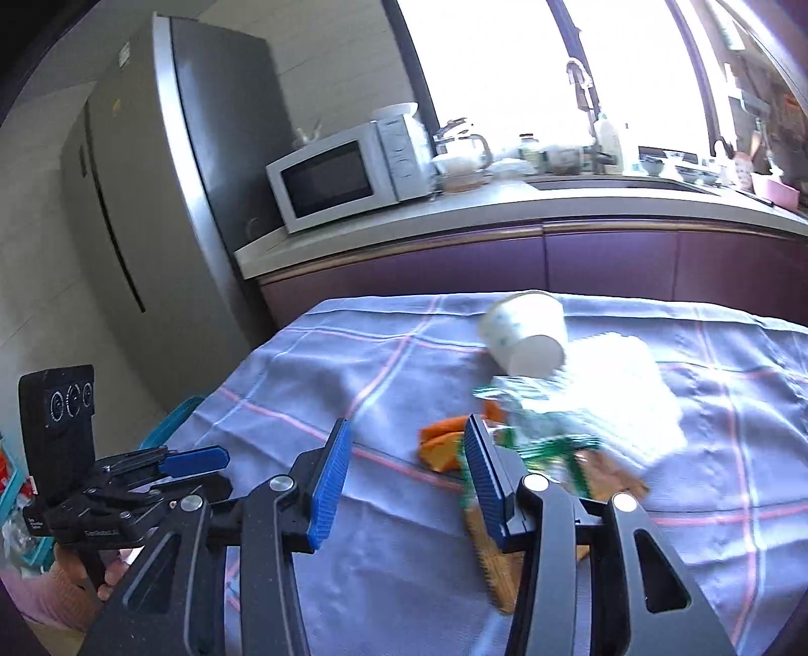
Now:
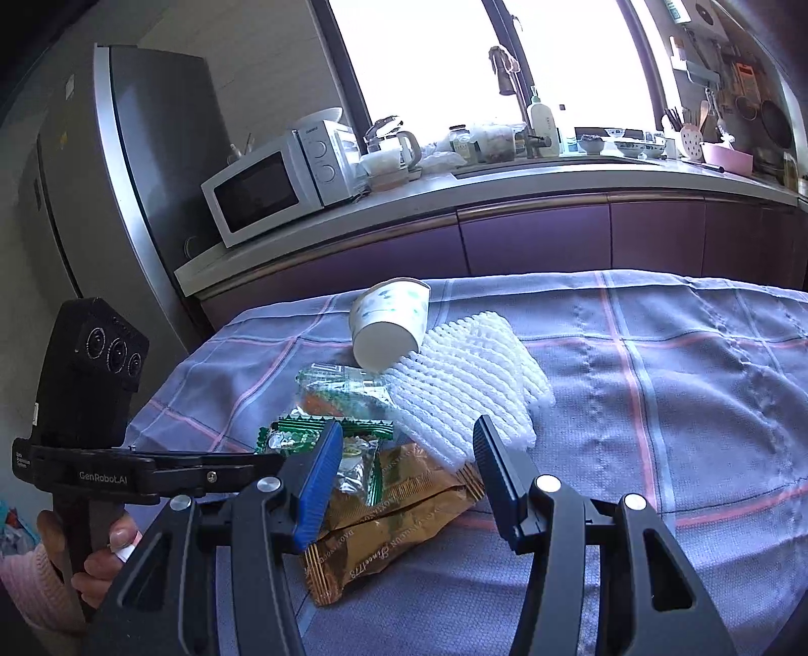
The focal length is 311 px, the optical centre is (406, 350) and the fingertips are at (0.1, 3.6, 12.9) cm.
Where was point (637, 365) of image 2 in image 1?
[729, 391]
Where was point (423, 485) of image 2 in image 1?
[597, 490]
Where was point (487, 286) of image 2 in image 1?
[598, 306]
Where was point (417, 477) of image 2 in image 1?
[595, 482]
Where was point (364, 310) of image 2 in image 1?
[510, 320]
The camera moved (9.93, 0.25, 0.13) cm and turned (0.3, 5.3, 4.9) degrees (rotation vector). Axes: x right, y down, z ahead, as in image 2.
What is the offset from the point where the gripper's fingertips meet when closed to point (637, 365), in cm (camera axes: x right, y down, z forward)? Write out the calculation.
Match in image 1: (729, 391)
Lens distortion: too large to triangulate
Depth ≈ 17.7 cm
Right of the camera ≈ 16.5 cm
Down from the camera ≈ 1.1 cm
From the fingertips = (right, down, depth) - fingertips = (16.5, 1.1, 17.7) - (0.1, 3.6, 12.9) = (16.4, -2.5, 4.8) cm
If I closed now, would that point be between the fingertips? no
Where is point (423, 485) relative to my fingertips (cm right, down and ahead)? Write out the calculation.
Match in image 1: (597, 490)
Lens distortion: too large to triangulate
Depth ≈ 15.2 cm
Right of the camera ≈ 0.9 cm
Down from the camera ≈ 7.1 cm
From the fingertips = (right, down, depth) - fingertips = (0.9, 7.1, 15.2) - (0.1, 3.6, 12.9) = (0.8, 3.5, 2.3) cm
If I closed now, would that point be between the fingertips? no
